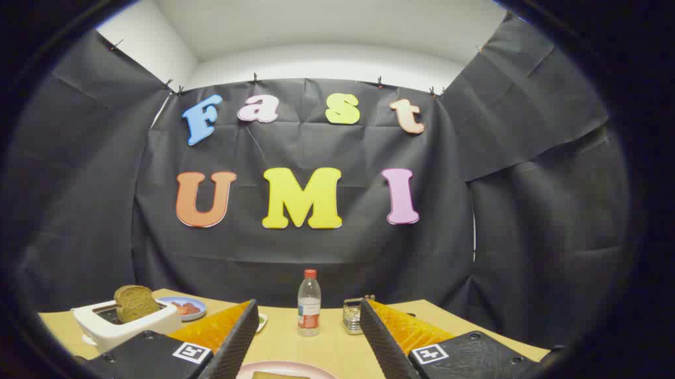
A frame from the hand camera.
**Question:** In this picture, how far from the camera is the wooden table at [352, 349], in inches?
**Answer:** Estimated at 14.6 in.

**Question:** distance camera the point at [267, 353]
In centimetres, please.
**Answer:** Roughly 32.2 cm.

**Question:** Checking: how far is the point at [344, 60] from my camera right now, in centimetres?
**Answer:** I'd estimate 137.8 cm.

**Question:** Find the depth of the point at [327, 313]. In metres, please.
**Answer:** I'd estimate 0.620 m.

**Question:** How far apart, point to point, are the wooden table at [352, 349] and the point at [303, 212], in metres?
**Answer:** Straight line: 0.683 m.

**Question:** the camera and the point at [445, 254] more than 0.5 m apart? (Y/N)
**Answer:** Y

